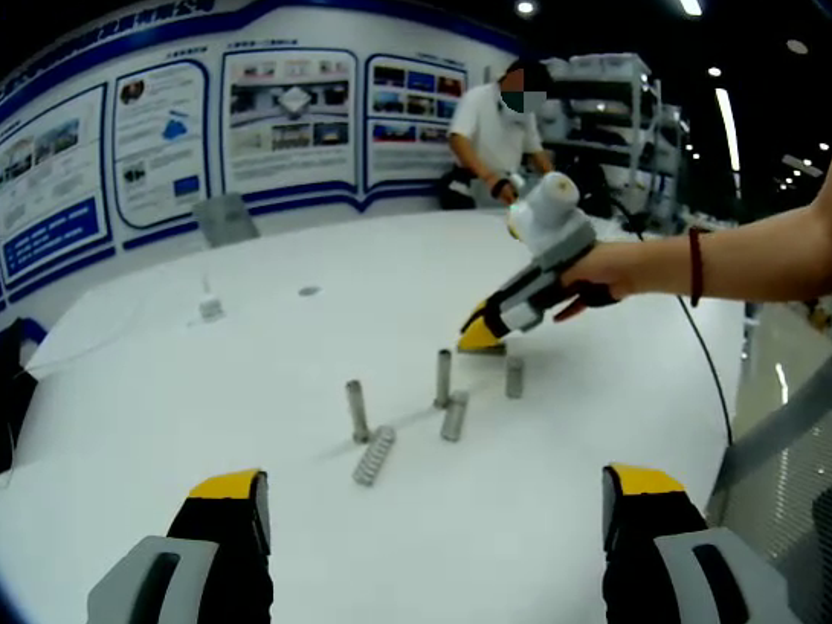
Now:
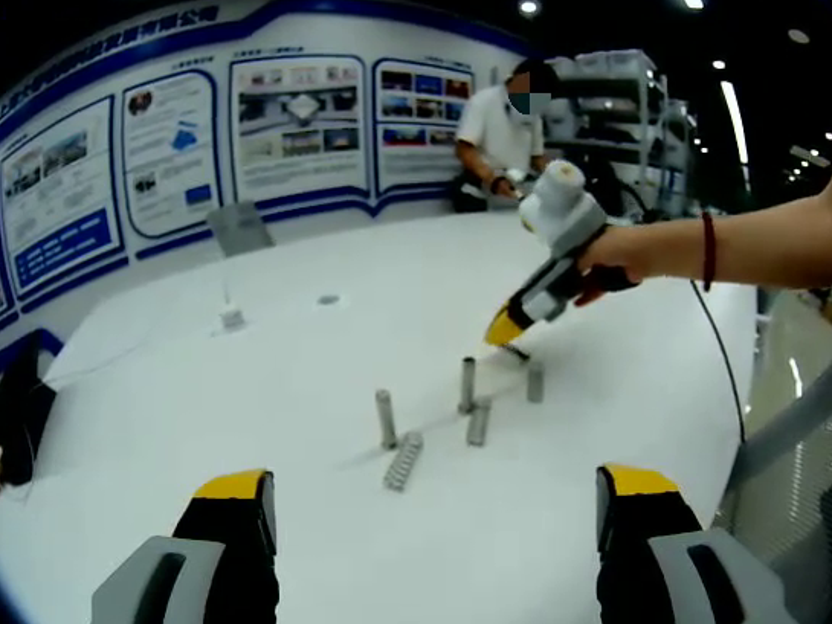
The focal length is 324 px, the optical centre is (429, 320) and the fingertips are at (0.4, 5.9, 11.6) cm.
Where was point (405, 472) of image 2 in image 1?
[375, 467]
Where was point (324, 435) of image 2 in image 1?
[296, 427]
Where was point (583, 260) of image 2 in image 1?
[568, 274]
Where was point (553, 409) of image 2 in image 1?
[533, 406]
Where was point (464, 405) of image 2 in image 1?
[440, 399]
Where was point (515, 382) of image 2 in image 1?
[493, 377]
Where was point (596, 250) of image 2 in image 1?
[582, 267]
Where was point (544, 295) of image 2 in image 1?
[524, 306]
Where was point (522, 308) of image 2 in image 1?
[501, 317]
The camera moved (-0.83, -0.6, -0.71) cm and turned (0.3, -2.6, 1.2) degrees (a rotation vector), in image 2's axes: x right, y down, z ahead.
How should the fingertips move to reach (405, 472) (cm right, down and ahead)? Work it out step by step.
Match in image 1: (375, 467)
Lens distortion: too large to triangulate
Estimated depth: about 23.5 cm
Right of the camera: about -1.9 cm
Down from the camera: about 12.0 cm
From the fingertips = (right, down, depth) - fingertips = (-1.9, 12.0, 23.5) - (0.4, 5.9, 11.6) = (-2.3, 6.1, 11.9) cm
Would closing now pinch that exact spot? no
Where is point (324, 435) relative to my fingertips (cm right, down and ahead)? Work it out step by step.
Match in image 1: (296, 427)
Lens distortion: too large to triangulate
Estimated depth: about 27.4 cm
Right of the camera: about -9.6 cm
Down from the camera: about 10.6 cm
From the fingertips = (right, down, depth) - fingertips = (-9.6, 10.6, 27.4) - (0.4, 5.9, 11.6) = (-10.0, 4.7, 15.8) cm
Would closing now pinch that exact spot? no
